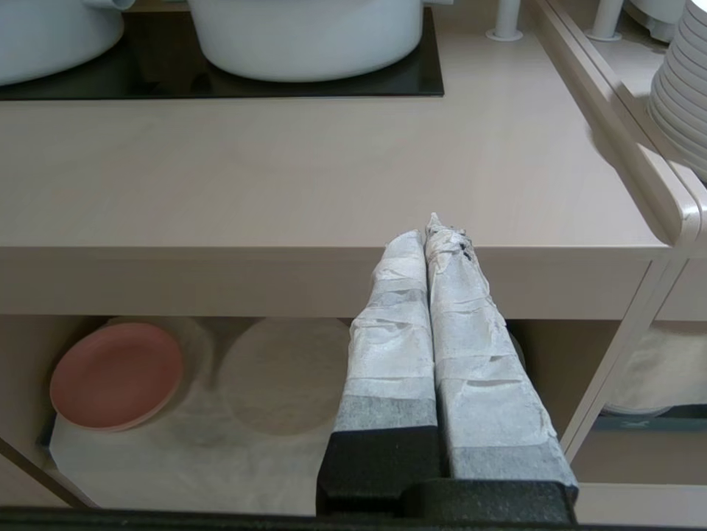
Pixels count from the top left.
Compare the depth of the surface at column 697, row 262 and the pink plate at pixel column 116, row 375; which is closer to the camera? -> The surface at column 697, row 262 is the nearer one.
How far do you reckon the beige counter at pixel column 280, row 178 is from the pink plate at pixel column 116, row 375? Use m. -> Roughly 0.542 m.
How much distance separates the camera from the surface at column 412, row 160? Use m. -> The depth is 0.462 m.
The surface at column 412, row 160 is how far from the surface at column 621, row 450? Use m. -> The distance is about 0.606 m.
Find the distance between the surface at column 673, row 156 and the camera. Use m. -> It's 0.400 m away.
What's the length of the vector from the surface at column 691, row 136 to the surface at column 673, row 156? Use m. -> I get 0.021 m.
